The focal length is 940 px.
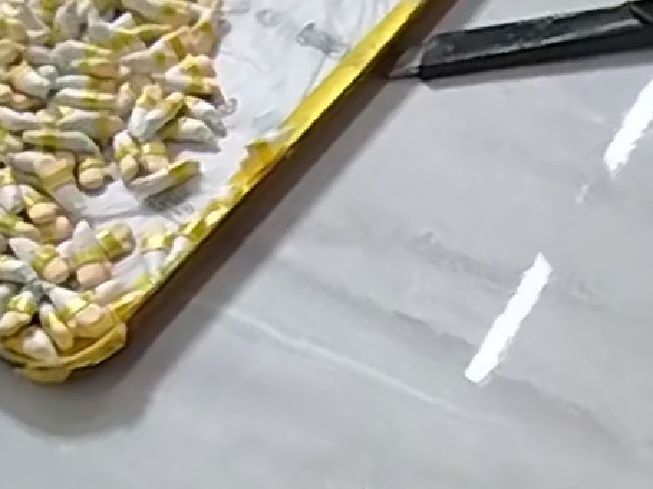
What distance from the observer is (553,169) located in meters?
0.294

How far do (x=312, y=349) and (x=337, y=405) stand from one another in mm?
19

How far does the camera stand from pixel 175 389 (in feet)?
0.818

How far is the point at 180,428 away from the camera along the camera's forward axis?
0.797ft

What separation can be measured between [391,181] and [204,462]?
0.348 feet

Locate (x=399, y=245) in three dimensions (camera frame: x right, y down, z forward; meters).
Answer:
(0.021, 0.001, 0.277)

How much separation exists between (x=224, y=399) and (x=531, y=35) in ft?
0.542

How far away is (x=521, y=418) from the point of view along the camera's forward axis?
243 millimetres

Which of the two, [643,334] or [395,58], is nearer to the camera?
[643,334]

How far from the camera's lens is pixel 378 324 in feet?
0.855

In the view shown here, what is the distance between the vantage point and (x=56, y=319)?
251mm

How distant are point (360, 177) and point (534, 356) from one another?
7.9cm

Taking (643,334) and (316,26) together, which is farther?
(316,26)

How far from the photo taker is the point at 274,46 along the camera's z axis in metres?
0.325

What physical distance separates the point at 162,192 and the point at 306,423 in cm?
8.7

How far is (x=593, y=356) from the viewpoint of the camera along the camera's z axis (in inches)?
10.01

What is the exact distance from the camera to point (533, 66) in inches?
12.56

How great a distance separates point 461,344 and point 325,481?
0.054m

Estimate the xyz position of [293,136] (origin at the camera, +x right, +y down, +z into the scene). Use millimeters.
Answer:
(-11, -33, 295)

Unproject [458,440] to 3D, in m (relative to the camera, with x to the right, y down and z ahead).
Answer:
(0.034, 0.050, 0.239)
